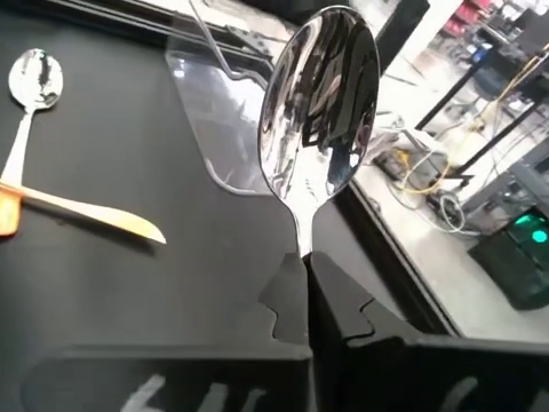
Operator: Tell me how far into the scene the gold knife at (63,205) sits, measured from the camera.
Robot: 9.2 in
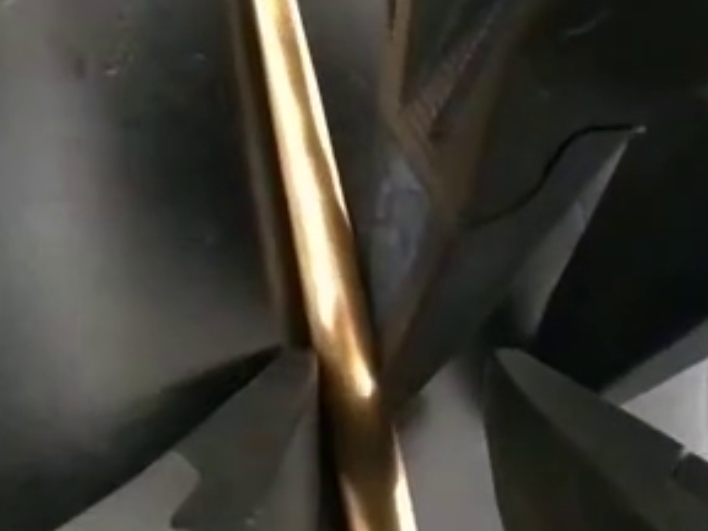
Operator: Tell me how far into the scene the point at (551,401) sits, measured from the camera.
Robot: 3.5 in
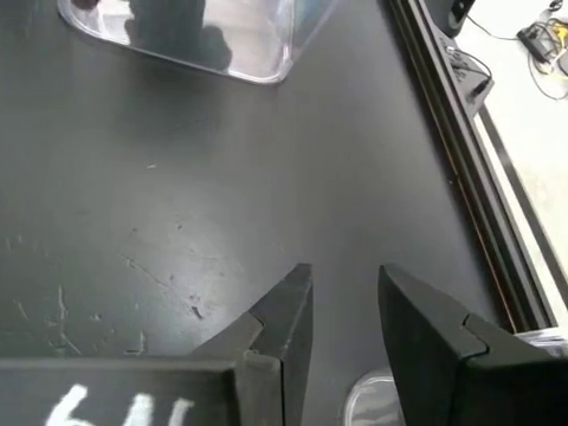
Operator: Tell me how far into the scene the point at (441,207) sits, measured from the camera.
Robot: 11.1 in
